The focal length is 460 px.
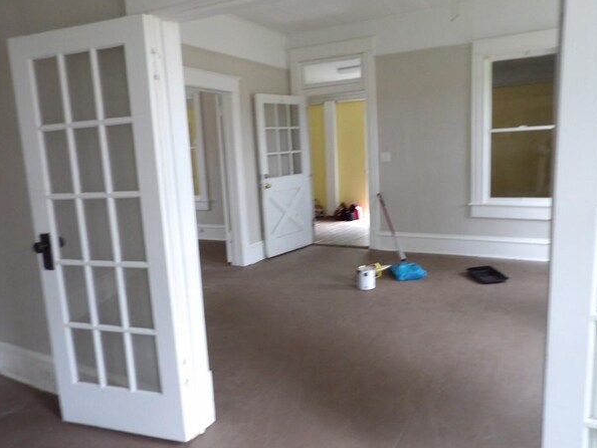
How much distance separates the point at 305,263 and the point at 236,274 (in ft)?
2.80

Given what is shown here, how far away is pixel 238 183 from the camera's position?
534cm

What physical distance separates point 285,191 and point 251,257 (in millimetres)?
1015

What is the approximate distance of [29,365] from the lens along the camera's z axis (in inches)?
110

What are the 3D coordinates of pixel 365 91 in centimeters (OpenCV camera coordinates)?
(83, -165, 566)

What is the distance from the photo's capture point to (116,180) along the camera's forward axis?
2.11 meters

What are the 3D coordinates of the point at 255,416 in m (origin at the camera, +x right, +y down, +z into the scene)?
(-0.22, 1.01, 2.38)

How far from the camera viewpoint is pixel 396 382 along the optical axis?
264 cm

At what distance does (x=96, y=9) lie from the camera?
2071mm

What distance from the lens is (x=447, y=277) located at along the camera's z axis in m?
4.62

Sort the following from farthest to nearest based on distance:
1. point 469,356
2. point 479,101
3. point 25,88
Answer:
point 479,101 → point 469,356 → point 25,88

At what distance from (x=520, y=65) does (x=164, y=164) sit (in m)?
4.49

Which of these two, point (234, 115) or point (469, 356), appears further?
point (234, 115)

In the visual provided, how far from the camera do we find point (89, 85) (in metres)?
2.09

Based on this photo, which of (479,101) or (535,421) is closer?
(535,421)

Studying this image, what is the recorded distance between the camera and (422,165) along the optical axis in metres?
5.50

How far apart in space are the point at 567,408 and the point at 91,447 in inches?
80.1

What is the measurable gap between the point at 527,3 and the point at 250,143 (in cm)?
334

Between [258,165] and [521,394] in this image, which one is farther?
[258,165]

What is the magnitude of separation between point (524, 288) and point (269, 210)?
119 inches

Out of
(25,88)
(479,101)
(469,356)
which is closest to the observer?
(25,88)

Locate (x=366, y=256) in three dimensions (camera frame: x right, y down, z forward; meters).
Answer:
(0.84, 0.40, 5.64)

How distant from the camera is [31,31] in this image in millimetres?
2304
